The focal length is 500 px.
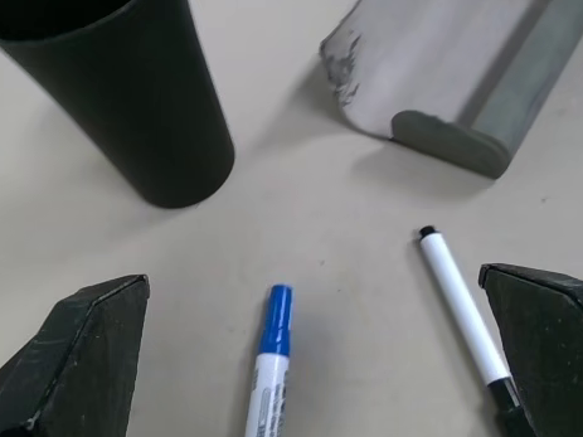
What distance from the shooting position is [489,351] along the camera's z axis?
0.596ft

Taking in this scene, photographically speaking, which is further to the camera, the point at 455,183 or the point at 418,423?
the point at 455,183

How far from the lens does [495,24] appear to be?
278 millimetres

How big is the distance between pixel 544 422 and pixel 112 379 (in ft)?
0.238

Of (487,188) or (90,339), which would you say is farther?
(487,188)

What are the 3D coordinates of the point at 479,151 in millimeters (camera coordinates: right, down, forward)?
(82, -29, 221)

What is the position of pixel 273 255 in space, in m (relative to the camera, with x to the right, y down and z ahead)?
(-0.008, 0.017, 0.232)

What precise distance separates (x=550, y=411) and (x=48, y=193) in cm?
27.2

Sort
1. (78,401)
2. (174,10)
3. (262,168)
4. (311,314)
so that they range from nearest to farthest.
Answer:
(78,401) → (174,10) → (311,314) → (262,168)

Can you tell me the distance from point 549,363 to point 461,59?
0.724 ft

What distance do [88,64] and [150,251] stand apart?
10.5cm

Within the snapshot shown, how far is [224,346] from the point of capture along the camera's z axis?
21.2 centimetres

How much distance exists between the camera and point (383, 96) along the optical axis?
0.266m

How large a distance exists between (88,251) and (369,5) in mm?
190

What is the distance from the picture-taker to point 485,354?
7.15 inches

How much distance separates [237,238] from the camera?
0.240 m

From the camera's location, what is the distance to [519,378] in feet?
0.306

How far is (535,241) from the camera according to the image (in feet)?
0.702

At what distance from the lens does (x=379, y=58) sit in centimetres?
27.3

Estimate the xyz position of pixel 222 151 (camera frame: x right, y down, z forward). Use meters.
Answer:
(-0.034, -0.033, 0.246)

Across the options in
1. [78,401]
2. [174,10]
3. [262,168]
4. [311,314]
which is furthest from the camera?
[262,168]

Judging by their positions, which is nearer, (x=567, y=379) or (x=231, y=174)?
(x=567, y=379)
